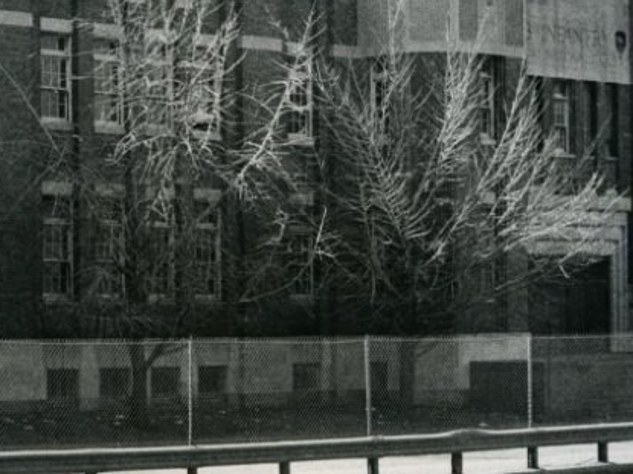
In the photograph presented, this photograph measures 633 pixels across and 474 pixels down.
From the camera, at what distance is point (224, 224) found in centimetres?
4916

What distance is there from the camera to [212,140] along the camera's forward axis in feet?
154

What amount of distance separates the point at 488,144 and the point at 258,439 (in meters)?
15.6

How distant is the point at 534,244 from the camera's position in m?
52.6

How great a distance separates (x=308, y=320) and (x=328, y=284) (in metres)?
1.20

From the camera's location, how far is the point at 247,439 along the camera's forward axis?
3720 cm

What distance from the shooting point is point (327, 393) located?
4173cm

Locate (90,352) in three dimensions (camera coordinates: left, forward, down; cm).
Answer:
(511, 4509, 263)

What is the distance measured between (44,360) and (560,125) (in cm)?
2413

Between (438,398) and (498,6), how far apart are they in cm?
1145

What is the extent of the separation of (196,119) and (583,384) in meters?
11.0

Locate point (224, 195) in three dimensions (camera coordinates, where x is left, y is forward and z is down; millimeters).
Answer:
(2244, 48917, -1008)

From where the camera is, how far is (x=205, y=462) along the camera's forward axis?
2888 centimetres

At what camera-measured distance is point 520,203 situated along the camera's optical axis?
5107 centimetres

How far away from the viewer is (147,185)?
1793 inches

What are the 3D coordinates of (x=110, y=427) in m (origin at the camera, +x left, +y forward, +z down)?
(4.12, 39.89, 3.81)

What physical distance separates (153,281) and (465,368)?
8.70m

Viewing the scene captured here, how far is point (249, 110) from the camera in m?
49.8
